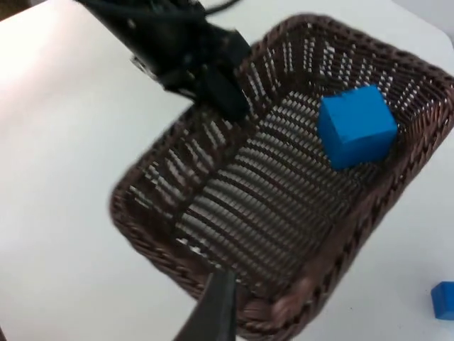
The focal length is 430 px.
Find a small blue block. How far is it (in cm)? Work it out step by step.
Pixel: (443, 299)
Edges: (442, 281), (442, 320)
Apparent size = 320 - 281 = 39 px
Real size ≈ 3.8 cm
Distance = focal length * real size / apparent size = 430 * 3.8 / 39 = 41.9 cm
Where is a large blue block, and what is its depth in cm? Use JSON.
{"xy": [356, 127], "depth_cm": 43.1}
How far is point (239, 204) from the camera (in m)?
0.480
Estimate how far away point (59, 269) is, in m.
0.464
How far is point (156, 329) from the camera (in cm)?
42.7
